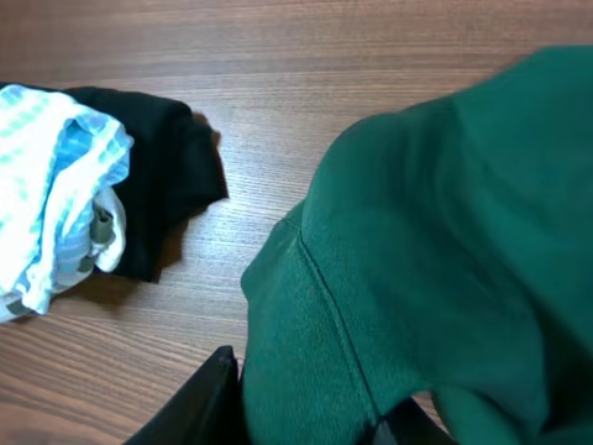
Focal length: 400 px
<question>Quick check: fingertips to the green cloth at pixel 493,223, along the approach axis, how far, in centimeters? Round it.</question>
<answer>Something like 21 cm.</answer>
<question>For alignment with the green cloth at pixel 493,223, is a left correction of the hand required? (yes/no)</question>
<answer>No.</answer>
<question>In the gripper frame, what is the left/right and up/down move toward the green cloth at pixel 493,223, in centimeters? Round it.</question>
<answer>Shift 15 cm to the right and 6 cm down.</answer>
